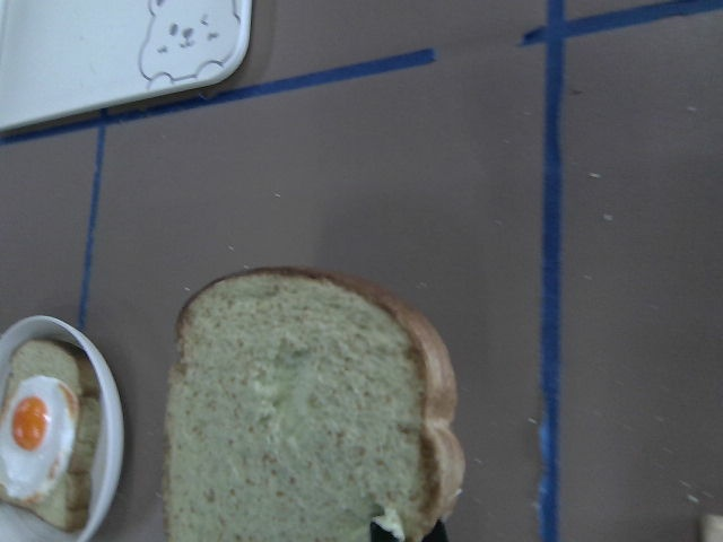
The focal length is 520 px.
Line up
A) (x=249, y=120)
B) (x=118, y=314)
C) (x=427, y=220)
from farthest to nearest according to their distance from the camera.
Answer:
1. (x=118, y=314)
2. (x=249, y=120)
3. (x=427, y=220)

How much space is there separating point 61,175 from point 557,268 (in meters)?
0.462

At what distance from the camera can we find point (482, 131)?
0.311 m

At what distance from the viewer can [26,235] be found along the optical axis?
0.520m

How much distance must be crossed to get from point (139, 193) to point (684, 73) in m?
0.401

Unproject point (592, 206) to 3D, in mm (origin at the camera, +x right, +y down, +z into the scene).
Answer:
(122, -34, 278)

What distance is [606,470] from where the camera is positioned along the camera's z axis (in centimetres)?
26.2

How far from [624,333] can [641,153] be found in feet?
0.308

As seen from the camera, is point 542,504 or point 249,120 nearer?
point 542,504

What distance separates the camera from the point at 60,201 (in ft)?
1.640

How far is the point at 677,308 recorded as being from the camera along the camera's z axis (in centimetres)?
25.5

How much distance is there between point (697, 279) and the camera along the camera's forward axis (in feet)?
0.829

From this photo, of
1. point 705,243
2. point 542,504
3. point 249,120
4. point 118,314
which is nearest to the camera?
point 705,243

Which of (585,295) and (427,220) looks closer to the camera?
(585,295)

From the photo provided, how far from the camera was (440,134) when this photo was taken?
0.323 m

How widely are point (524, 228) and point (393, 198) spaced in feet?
0.279

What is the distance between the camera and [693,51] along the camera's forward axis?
0.264 meters

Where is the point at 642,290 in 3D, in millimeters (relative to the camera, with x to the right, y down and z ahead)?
(141, 11, 263)

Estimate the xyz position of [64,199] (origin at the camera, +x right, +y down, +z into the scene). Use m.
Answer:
(-0.283, -0.067, 0.496)

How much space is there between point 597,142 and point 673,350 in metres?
0.114

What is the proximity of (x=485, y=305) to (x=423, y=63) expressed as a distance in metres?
0.159

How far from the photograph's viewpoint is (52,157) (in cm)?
51.4

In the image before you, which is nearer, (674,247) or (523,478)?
(674,247)
